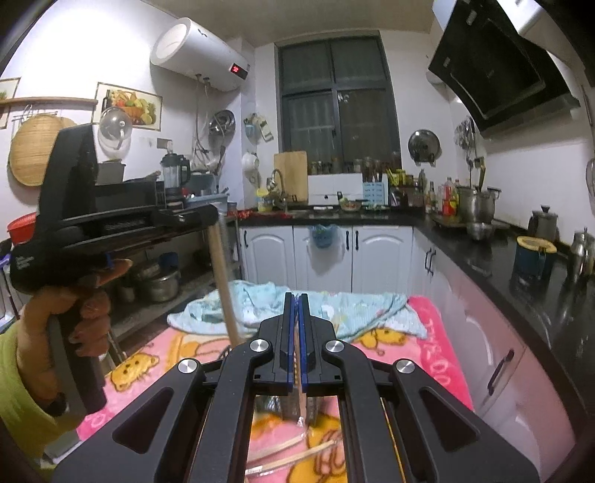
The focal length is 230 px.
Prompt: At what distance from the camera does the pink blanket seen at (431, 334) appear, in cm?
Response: About 49.7cm

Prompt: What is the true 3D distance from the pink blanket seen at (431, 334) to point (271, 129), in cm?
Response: About 213.0cm

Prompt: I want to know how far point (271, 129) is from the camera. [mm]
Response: About 2023mm

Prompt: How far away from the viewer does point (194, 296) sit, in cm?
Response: About 123.9cm

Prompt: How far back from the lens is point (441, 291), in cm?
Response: About 78.2cm

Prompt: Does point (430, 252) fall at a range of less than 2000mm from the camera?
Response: Yes

